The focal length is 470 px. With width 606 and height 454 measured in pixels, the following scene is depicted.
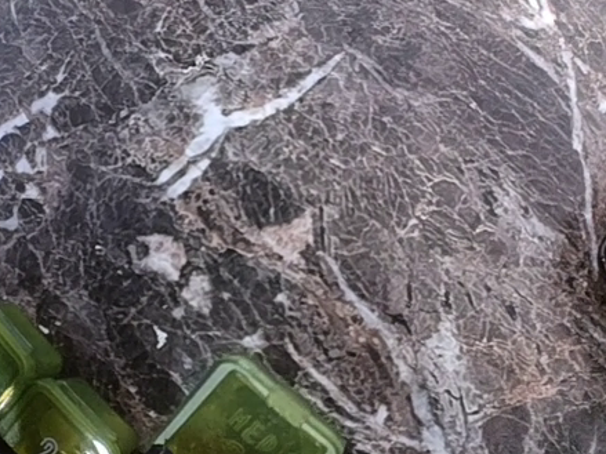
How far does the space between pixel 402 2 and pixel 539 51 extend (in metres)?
0.053

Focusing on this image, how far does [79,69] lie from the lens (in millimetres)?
139

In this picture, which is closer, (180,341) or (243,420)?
(243,420)

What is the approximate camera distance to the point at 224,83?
5.48 inches

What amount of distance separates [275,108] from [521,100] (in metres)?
0.082

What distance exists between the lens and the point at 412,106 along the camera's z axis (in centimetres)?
14.0

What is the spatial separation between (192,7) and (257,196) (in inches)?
2.83

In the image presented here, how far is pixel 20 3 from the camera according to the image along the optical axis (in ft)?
0.477

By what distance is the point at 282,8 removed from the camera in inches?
5.78

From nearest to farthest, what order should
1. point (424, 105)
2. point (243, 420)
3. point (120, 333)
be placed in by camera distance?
point (243, 420)
point (120, 333)
point (424, 105)

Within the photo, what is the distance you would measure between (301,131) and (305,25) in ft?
0.128

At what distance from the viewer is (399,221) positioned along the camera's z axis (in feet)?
0.432

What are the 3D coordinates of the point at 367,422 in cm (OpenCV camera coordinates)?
(1.8, 5.2, 11.9)

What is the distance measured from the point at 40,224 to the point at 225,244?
0.057m

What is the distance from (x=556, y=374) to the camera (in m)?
0.124

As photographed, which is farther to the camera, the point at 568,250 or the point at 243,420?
the point at 568,250

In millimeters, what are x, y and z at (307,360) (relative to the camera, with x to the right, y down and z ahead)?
(1, 35, 122)

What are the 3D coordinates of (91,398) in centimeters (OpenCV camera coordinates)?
(-5.4, 4.5, 10.9)

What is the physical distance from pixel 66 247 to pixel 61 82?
0.188 ft

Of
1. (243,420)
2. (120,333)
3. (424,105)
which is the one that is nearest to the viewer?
(243,420)

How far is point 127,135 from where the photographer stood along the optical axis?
134 mm

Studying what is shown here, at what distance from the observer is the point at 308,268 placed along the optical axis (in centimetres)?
12.7

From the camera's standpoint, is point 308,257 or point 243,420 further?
point 308,257
